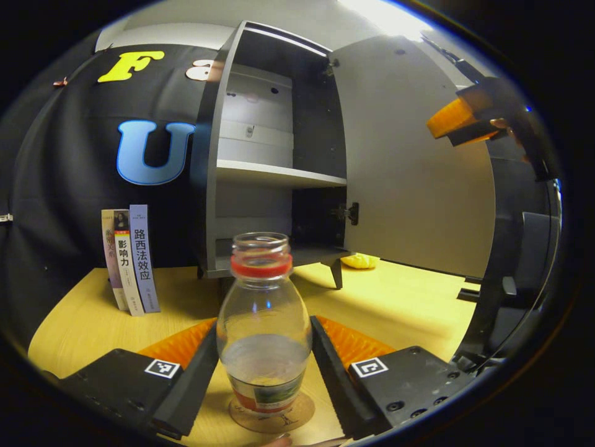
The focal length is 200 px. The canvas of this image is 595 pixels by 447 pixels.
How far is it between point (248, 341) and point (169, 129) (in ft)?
2.63

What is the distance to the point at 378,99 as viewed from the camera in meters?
0.39

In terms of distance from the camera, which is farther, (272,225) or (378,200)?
(272,225)

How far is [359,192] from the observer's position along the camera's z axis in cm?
48.5

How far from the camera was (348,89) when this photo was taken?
45.4 centimetres

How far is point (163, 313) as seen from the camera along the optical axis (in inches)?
12.29

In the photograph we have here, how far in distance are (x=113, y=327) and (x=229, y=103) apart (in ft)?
2.64

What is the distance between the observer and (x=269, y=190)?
661mm

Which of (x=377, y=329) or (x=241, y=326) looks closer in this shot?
(x=241, y=326)

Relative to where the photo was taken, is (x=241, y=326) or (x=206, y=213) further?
(x=206, y=213)

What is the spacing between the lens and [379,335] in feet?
1.05

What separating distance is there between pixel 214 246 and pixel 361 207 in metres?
0.36

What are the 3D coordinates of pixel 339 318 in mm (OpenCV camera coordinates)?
(105, 241, 399)

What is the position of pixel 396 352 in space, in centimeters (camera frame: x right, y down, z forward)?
(5.4, 7.1, 7.0)

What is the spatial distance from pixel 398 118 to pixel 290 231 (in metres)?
0.55

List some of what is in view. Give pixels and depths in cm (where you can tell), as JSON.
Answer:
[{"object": "wooden table", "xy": [403, 304], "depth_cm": 44.5}, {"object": "round coaster", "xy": [273, 421]}, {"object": "bottle", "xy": [263, 323], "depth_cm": 9.1}, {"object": "grey cabinet", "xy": [242, 167], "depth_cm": 31.7}]

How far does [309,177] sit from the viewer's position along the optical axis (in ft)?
1.35

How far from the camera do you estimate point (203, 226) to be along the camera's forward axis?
301mm
